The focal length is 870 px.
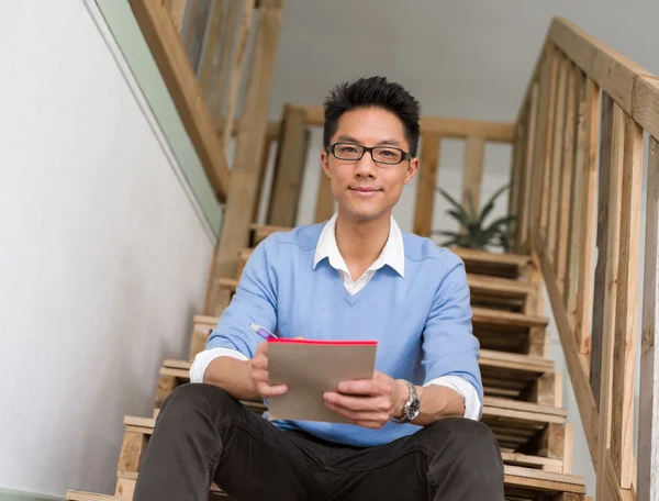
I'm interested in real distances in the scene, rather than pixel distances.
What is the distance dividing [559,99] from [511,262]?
0.61 meters

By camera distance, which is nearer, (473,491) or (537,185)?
(473,491)

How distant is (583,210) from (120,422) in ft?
4.42

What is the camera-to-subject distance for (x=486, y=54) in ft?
15.3

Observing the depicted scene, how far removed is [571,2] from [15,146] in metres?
3.41

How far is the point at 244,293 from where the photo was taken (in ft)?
5.52

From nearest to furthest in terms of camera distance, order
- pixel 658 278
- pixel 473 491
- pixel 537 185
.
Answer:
pixel 473 491, pixel 658 278, pixel 537 185

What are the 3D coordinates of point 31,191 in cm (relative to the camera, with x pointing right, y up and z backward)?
(-54, 11, -156)

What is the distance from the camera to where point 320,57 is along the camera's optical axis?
4820 mm

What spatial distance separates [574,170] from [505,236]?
137 cm

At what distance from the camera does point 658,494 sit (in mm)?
1424

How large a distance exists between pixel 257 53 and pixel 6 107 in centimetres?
233

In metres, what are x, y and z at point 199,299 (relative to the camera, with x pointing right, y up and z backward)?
(-0.46, -0.17, -3.06)

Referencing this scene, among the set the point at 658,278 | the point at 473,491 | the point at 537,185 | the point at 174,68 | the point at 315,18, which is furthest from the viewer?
the point at 315,18

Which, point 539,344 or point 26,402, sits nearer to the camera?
point 26,402

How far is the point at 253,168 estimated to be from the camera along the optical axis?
3400 mm

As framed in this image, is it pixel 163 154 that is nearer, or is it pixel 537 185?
pixel 163 154

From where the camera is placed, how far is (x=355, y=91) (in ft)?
5.60

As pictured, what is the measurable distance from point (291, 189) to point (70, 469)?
2381 mm

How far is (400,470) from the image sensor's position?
142cm

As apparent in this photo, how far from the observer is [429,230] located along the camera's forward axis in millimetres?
4422

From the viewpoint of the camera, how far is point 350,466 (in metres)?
1.49

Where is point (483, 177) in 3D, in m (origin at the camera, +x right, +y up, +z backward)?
(1.08, 0.51, -6.09)
